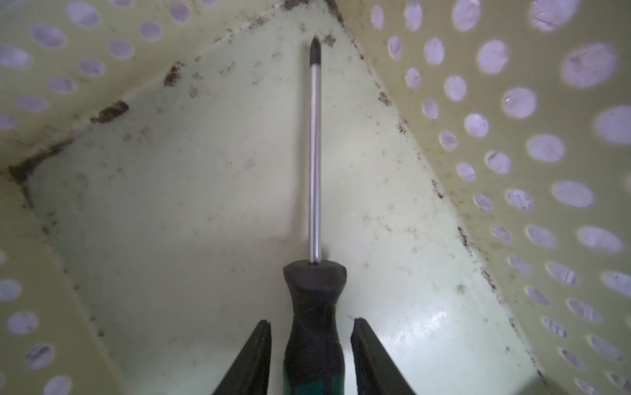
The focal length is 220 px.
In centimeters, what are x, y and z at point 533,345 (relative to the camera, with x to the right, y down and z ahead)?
(11.0, 6.4, 10.9)

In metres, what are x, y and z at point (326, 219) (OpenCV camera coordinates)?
(0.008, 0.007, 0.115)

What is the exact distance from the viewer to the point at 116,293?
4.45 inches

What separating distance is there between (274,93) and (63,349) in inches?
5.86

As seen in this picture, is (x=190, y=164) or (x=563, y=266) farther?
(x=190, y=164)

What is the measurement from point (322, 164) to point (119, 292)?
0.121 meters

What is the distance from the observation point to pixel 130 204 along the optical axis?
0.377ft

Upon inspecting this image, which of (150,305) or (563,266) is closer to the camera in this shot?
(563,266)

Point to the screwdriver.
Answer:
[315, 222]

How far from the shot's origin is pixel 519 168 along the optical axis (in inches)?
2.87

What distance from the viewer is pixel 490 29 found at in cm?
6.1

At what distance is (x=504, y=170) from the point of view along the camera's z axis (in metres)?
0.078

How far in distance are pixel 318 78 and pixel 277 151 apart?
0.125 feet

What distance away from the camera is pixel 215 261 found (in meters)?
0.114

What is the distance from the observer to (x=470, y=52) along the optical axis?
0.226 feet

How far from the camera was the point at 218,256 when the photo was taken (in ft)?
0.375

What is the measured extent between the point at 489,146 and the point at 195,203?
0.427ft

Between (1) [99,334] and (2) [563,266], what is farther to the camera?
(1) [99,334]
